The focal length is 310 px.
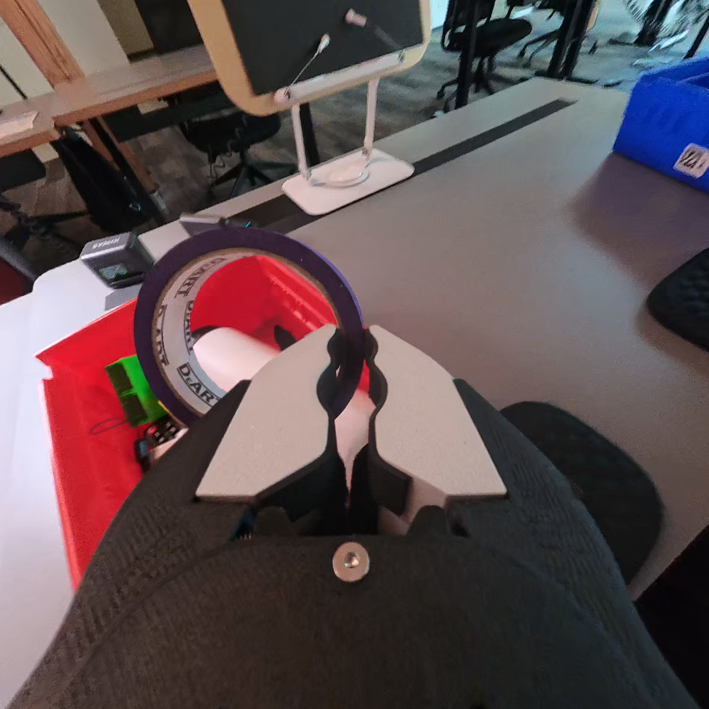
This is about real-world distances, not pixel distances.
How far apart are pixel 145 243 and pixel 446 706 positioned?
69.0 cm

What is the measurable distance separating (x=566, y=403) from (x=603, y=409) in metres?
0.030

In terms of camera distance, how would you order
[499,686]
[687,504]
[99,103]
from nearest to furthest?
1. [499,686]
2. [687,504]
3. [99,103]

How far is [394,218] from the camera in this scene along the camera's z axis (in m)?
0.496

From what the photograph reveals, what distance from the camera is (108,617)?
0.047 metres

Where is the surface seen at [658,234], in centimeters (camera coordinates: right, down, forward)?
(39.6, -15.7, 39.8)

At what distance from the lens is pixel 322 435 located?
0.251ft

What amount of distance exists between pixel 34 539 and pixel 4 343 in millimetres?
346

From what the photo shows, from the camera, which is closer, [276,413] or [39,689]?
[39,689]

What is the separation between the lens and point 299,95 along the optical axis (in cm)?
42.8

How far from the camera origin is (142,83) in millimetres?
1282

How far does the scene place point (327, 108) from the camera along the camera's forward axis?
305.8 centimetres

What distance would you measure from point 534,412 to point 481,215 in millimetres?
339

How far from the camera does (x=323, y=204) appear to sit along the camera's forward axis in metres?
0.546

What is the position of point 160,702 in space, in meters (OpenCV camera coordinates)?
(-0.024, 0.042, 0.037)

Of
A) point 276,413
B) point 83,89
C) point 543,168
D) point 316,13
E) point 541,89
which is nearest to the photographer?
point 276,413

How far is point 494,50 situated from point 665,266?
2937 millimetres

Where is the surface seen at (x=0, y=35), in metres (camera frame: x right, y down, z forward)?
(-3.543, -3.192, 3.026)

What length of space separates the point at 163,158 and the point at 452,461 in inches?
147.62

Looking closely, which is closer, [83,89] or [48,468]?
[48,468]

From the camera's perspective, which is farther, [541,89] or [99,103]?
[99,103]

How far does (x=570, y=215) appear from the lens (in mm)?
445

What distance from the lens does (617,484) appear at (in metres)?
0.226
